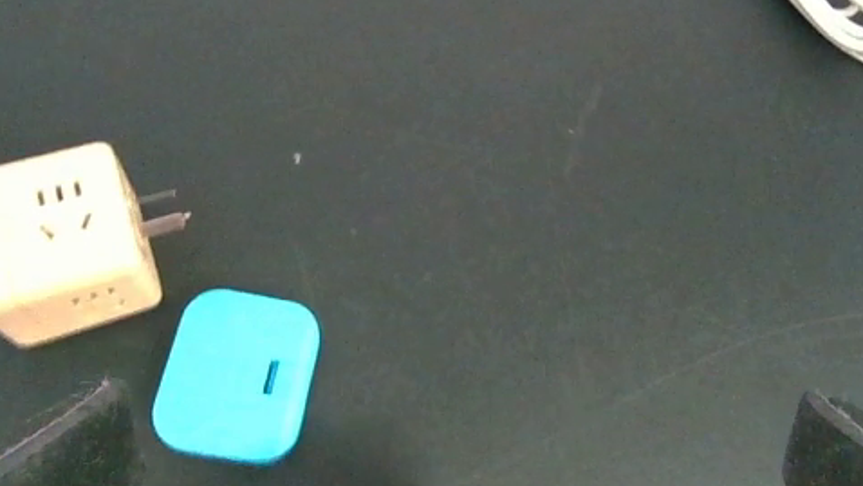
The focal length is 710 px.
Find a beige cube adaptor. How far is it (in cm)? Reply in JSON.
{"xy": [53, 244], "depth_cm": 25.5}
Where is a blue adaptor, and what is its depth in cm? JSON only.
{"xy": [239, 374], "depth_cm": 28.4}
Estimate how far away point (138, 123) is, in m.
0.345
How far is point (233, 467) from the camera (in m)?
0.284
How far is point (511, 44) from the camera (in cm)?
40.9
